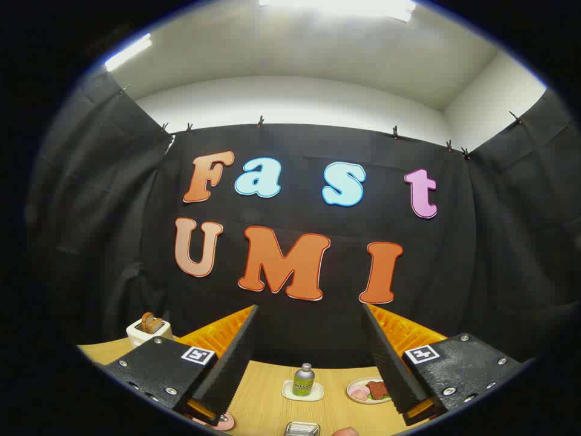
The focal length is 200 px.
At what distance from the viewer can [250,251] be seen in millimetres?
405

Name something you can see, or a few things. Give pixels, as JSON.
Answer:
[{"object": "little green bottle", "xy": [302, 380]}, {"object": "small plate", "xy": [367, 390]}, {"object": "white toaster", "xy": [137, 333]}]

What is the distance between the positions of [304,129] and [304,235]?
1.025 ft

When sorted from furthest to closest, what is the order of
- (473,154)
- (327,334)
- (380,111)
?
(380,111)
(473,154)
(327,334)

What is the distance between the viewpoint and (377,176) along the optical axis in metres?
0.414

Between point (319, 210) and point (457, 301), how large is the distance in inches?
17.05

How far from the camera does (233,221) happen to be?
42.9 centimetres

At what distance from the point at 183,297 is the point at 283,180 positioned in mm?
409

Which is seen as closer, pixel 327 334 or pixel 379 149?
pixel 327 334

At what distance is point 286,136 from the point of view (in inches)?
18.29

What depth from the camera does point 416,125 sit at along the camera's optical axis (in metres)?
0.688

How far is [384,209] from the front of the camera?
393 mm

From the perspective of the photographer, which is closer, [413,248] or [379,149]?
[413,248]

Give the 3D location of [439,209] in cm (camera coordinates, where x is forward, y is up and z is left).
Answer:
(37.8, 2.9, -35.5)

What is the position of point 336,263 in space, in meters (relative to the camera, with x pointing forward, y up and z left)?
(0.376, -0.103, -0.091)

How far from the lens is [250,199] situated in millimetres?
437

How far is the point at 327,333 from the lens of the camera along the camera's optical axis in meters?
0.337

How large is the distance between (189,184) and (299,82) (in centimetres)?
77.0
